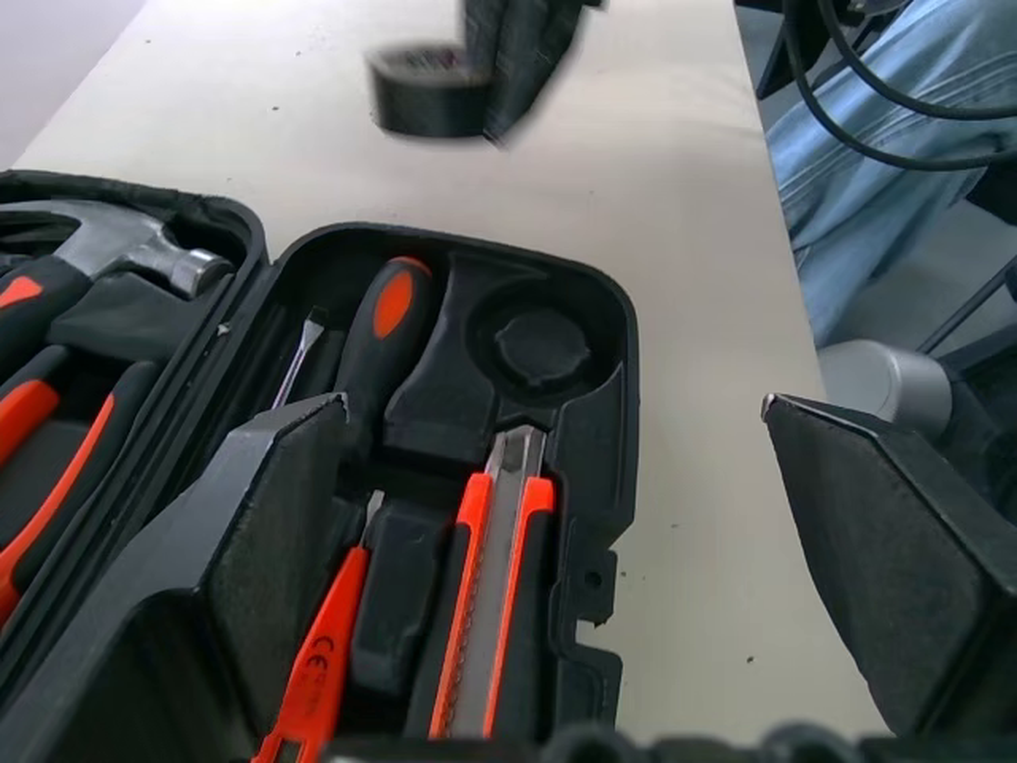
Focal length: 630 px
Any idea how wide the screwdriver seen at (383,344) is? It measures about 24 millimeters.
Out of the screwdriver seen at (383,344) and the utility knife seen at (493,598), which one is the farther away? The screwdriver, by depth.
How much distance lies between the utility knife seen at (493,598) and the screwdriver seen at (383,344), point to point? Roughly 94 millimeters.
